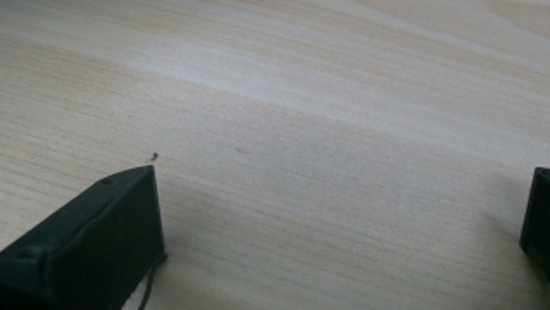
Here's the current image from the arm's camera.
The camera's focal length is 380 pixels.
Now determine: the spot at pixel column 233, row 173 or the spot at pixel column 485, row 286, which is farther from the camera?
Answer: I think the spot at pixel column 233, row 173.
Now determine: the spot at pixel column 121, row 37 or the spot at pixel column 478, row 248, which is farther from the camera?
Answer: I think the spot at pixel column 121, row 37.
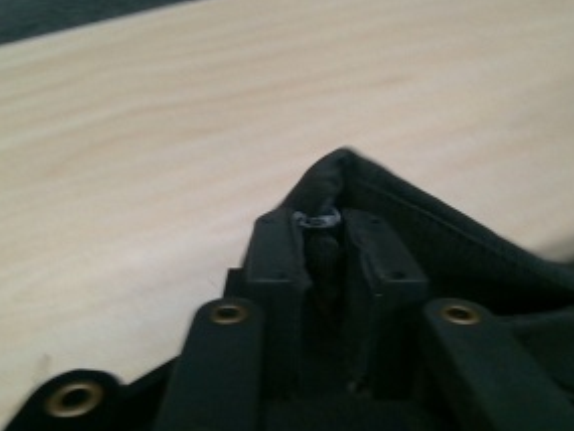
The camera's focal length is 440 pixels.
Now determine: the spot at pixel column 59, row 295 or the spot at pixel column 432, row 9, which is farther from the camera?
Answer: I think the spot at pixel column 432, row 9.
